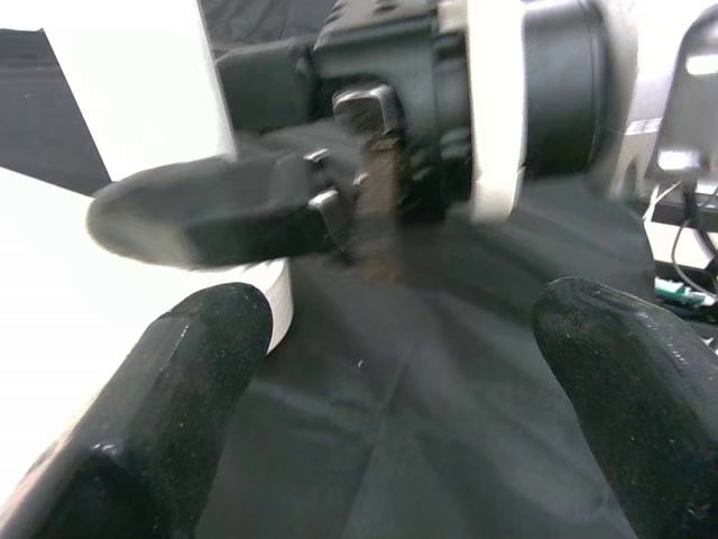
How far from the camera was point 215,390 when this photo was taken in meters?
0.073

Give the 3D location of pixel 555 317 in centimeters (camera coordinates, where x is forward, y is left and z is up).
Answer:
(9.1, -3.8, -1.0)

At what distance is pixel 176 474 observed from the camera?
6.1 centimetres

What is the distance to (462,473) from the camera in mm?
187

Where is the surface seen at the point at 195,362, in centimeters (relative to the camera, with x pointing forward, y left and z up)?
(6.9, 2.6, -1.4)

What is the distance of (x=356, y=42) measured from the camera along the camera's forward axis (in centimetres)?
10.4

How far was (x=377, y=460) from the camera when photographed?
0.627 ft

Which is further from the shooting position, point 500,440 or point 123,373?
point 500,440

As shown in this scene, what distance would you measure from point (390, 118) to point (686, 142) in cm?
6.6

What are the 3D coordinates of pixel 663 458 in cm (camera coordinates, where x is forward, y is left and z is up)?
(6.1, -4.0, -2.5)

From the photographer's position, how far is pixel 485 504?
178 millimetres

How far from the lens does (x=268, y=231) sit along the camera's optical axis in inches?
3.76

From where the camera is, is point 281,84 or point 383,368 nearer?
point 281,84

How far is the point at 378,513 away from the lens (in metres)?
0.175

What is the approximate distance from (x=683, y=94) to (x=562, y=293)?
0.051 metres

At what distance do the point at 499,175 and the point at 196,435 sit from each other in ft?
0.266

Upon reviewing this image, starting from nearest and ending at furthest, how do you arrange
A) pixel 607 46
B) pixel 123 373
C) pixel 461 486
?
pixel 123 373 < pixel 607 46 < pixel 461 486

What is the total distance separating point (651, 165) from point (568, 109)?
2.4cm

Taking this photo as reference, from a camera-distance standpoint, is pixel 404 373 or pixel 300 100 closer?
pixel 300 100

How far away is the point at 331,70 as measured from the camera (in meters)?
0.113

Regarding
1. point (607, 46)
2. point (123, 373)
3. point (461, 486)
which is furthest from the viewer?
point (461, 486)
